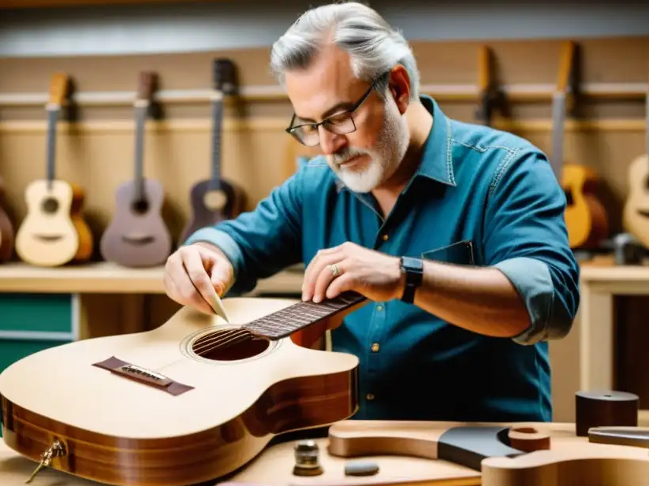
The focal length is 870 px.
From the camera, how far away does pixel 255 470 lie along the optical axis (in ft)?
3.64

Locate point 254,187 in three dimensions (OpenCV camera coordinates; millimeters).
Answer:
(-298, -238, 3690)

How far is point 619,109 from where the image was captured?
11.4 feet

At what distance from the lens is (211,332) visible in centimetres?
142

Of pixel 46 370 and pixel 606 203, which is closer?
pixel 46 370

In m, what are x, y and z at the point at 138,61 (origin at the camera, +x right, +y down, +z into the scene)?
(-0.81, -0.79, 3.78)

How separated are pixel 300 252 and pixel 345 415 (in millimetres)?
780

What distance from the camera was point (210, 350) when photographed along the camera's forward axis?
139cm

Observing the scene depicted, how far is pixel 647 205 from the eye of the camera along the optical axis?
10.8 ft

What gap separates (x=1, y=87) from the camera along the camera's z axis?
390cm

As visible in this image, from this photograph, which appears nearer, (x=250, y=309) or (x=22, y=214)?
(x=250, y=309)

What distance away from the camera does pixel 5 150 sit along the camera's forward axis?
3.89m

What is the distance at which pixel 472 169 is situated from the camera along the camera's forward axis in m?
1.63

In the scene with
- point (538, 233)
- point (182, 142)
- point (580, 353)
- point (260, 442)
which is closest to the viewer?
point (260, 442)

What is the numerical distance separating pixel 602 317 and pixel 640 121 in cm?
92

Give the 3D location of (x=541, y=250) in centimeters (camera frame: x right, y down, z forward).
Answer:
(35, 1, 140)

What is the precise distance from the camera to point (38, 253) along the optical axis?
3533 millimetres

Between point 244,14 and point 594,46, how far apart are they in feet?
4.78

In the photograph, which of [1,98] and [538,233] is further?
[1,98]

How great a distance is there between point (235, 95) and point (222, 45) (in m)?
0.25

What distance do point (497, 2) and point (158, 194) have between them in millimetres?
1588

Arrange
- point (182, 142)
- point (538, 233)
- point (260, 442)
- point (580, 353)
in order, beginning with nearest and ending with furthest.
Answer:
point (260, 442)
point (538, 233)
point (580, 353)
point (182, 142)

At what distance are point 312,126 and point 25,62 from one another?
2.73 m
